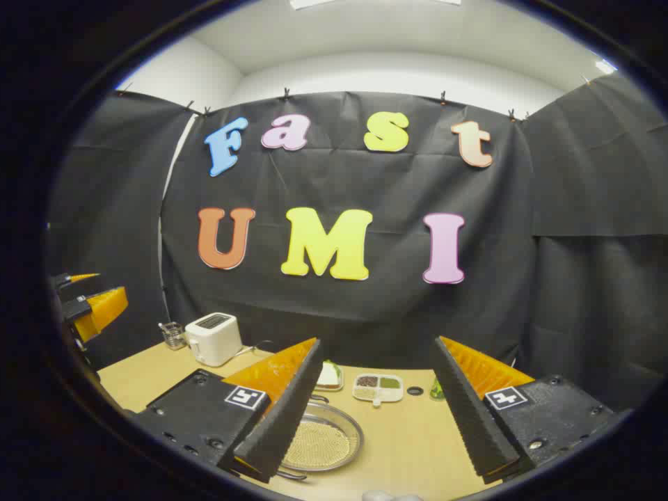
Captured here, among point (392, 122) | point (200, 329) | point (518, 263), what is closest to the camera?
point (200, 329)

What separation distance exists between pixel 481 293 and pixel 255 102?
1.568m

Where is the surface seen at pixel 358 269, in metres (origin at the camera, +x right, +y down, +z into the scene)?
(0.095, 0.085, 0.863)

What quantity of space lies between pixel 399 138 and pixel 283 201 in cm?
60.0

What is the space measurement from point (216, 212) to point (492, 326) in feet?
4.415

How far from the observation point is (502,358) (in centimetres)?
71.1

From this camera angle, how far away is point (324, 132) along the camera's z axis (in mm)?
913

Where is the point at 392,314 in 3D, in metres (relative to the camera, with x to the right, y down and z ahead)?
(0.225, 0.290, 0.826)

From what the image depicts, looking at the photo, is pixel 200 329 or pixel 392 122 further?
pixel 392 122

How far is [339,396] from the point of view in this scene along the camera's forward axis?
0.549m

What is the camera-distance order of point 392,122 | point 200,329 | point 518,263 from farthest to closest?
point 392,122 → point 518,263 → point 200,329

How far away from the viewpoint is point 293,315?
893 millimetres

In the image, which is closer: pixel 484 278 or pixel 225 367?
pixel 225 367

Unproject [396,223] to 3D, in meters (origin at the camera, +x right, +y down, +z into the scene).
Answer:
(0.242, -0.123, 0.839)

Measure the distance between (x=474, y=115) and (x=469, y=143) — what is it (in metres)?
0.233

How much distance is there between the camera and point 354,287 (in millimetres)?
860

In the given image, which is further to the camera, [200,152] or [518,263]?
[200,152]

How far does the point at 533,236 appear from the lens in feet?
2.257

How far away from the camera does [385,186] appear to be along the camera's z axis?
0.858 m

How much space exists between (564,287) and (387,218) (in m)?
0.790

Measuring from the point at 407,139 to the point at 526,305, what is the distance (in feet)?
3.322

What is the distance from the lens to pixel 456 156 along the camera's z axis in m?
0.781

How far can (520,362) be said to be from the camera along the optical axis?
619 millimetres
